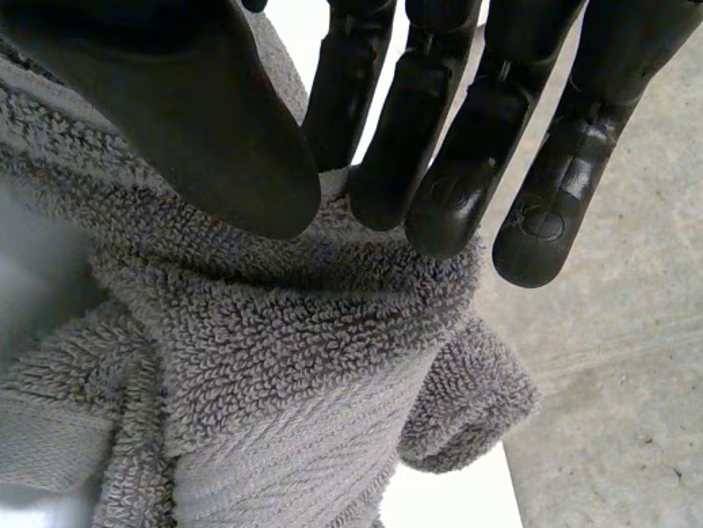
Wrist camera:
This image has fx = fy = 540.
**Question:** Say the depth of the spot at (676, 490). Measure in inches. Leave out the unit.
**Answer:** 20.4

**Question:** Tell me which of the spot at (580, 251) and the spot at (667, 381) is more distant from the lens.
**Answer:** spot at (580, 251)

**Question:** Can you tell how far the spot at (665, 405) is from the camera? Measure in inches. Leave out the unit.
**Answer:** 21.6

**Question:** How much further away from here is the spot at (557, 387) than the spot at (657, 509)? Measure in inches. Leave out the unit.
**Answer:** 3.7

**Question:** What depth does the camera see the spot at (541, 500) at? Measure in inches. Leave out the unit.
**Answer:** 22.7

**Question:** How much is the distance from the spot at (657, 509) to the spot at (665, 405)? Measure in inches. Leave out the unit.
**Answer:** 4.1

